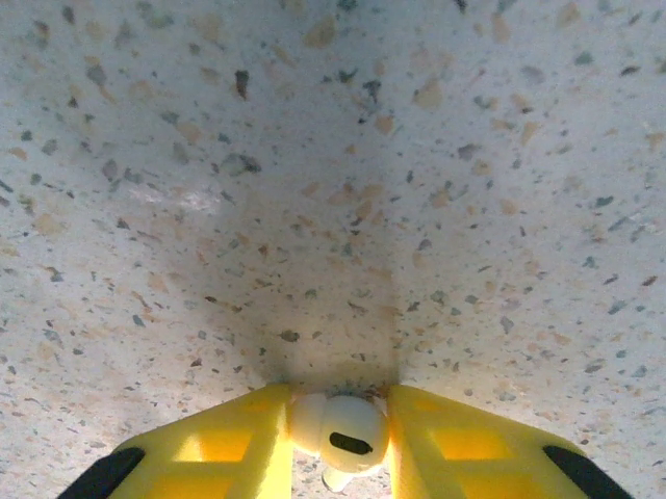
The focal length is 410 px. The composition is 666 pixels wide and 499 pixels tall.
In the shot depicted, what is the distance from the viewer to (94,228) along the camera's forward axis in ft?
0.23

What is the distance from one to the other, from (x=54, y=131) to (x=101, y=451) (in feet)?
0.30

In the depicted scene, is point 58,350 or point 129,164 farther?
point 58,350

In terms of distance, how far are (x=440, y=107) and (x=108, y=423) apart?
107 millimetres

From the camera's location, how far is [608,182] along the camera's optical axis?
6.0 cm

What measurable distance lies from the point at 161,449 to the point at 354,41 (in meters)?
0.07

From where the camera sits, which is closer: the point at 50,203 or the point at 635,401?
the point at 50,203

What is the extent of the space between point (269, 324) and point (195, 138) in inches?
1.50

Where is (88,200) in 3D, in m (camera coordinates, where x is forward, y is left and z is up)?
(0.067, 0.040, 0.009)

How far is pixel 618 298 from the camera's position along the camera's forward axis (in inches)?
2.85

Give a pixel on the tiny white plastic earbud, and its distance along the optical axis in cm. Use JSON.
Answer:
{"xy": [350, 437], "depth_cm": 8.2}

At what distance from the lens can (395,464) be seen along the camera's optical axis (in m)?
0.08

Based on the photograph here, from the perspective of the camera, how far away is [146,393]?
0.311ft

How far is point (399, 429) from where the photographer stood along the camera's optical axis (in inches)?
2.91

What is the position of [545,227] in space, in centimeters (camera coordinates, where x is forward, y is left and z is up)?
(6.5, -3.4, 0.4)

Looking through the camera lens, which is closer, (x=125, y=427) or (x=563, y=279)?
(x=563, y=279)

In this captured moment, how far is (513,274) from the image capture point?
0.07 meters

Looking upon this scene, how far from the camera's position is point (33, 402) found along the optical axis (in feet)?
0.33
